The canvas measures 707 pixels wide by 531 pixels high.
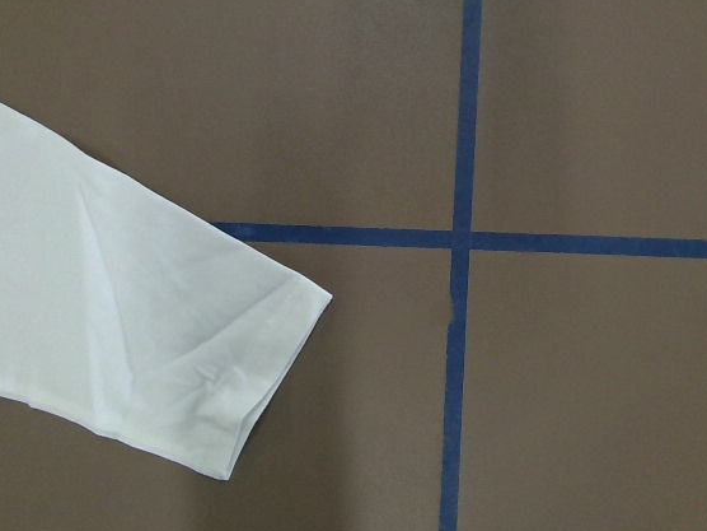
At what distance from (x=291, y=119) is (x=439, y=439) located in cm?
19.6

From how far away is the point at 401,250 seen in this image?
0.325 meters

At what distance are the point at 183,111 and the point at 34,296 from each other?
5.34 inches

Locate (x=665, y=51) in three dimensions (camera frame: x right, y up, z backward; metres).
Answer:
(0.167, 0.115, -0.314)

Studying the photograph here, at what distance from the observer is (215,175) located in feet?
1.087

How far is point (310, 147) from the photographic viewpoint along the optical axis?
0.328 m

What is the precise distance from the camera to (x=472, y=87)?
321 mm

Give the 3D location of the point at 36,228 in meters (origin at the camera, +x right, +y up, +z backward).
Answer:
(-0.181, 0.021, -0.337)

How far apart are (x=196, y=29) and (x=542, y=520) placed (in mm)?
333

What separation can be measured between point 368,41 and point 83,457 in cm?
28.6

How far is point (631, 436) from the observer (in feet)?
1.045

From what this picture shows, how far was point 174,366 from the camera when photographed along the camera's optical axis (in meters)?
0.332

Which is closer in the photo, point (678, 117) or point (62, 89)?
point (678, 117)

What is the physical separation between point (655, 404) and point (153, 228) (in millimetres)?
294

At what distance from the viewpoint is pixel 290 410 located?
33.1 cm

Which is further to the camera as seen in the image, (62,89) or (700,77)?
(62,89)

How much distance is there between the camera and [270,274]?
1.075 feet

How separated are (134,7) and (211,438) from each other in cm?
24.6

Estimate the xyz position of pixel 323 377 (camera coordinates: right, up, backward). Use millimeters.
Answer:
(-17, -63, -329)

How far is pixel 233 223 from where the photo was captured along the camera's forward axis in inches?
13.05
